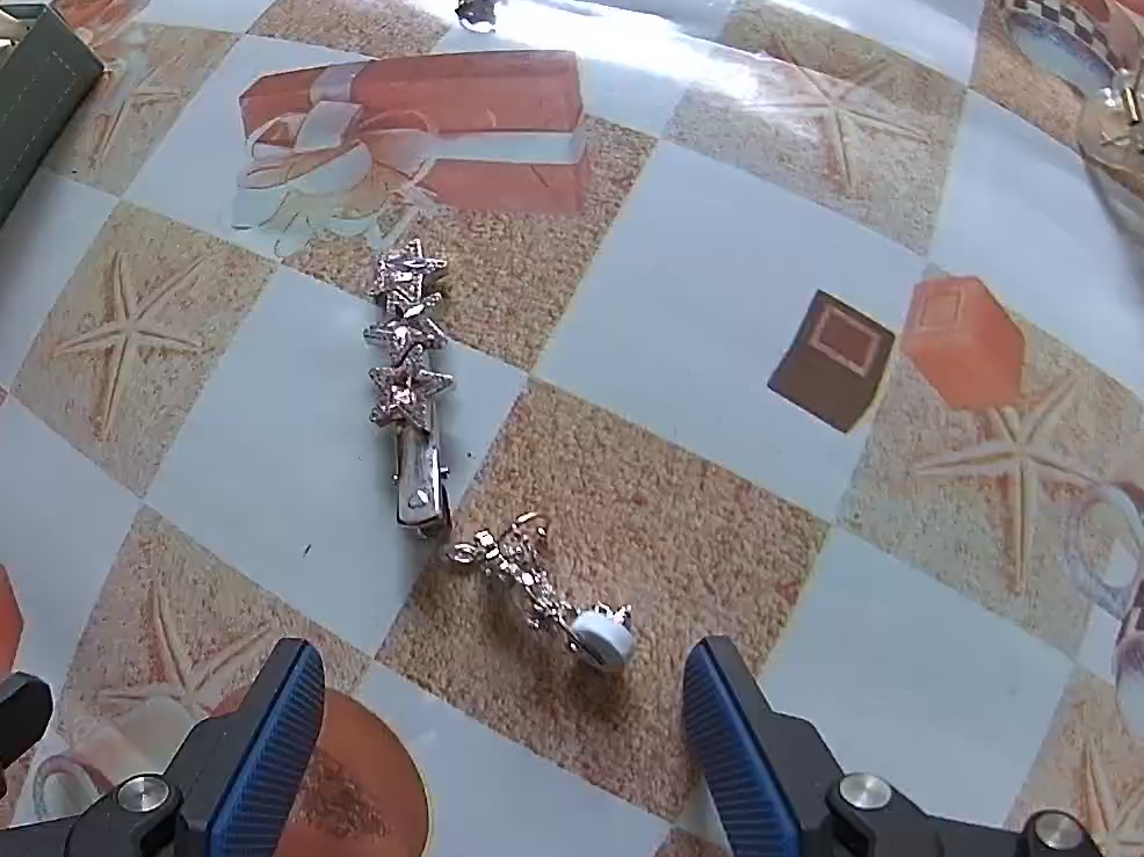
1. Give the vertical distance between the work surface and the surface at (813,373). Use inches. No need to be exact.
0 inches
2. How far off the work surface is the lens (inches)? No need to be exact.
5 inches
